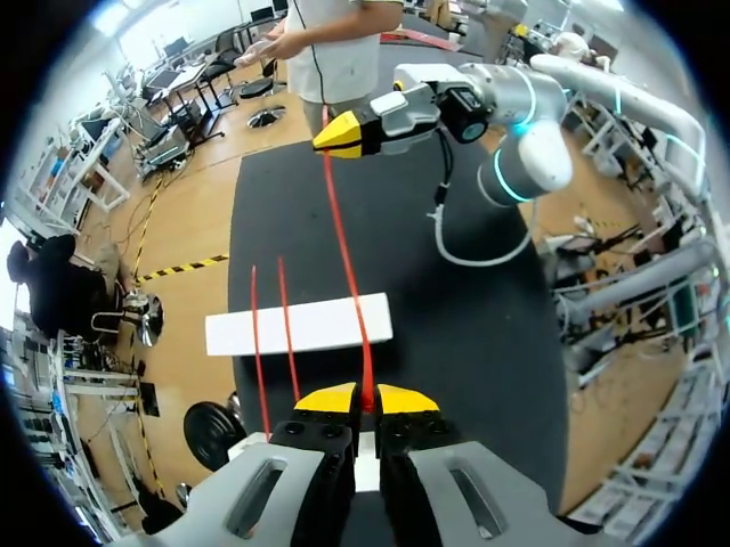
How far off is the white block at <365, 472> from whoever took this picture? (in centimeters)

24.9 centimeters

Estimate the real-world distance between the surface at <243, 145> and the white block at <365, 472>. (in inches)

85.3 inches

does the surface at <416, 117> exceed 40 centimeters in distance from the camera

no

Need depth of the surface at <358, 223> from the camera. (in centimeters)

47.7 centimeters

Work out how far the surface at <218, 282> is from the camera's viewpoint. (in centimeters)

122.6 centimeters

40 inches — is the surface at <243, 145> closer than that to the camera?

no

